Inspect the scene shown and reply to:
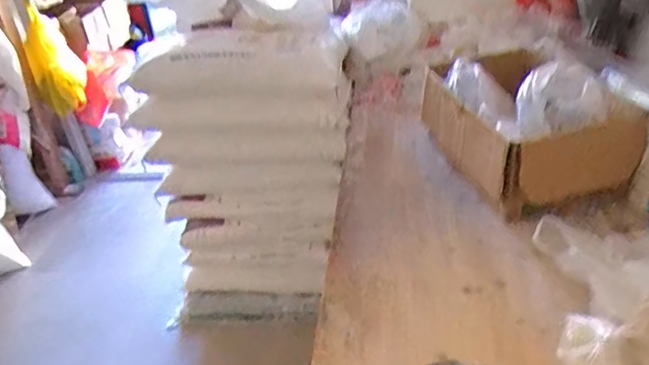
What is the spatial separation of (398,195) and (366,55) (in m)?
0.775

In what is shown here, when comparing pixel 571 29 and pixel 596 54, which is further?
pixel 571 29

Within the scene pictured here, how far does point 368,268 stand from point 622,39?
1.043m

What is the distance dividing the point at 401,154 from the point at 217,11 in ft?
3.393

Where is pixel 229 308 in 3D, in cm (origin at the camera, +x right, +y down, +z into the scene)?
(-39.0, 51.7, 225.1)

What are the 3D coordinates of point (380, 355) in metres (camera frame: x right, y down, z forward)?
(0.104, 0.322, 1.025)

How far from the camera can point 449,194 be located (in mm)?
1460

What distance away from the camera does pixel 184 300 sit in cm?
234.7

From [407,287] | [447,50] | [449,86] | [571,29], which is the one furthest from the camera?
[447,50]

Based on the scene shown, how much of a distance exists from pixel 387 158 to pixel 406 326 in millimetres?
699

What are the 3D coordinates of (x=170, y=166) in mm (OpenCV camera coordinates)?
(-601, -61, 2141)

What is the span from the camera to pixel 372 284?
1171 millimetres

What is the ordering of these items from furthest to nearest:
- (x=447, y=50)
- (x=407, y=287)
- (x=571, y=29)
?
(x=447, y=50)
(x=571, y=29)
(x=407, y=287)

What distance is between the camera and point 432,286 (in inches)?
45.66

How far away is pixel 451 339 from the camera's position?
1.031m

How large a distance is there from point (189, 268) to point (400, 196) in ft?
3.819

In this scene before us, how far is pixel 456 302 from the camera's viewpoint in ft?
3.605

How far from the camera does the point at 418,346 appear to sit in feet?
3.381

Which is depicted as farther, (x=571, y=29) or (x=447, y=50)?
(x=447, y=50)

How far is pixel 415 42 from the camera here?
2.144 meters

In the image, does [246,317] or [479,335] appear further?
[246,317]

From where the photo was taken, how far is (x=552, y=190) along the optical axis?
1.247m

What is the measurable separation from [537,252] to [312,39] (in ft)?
4.024
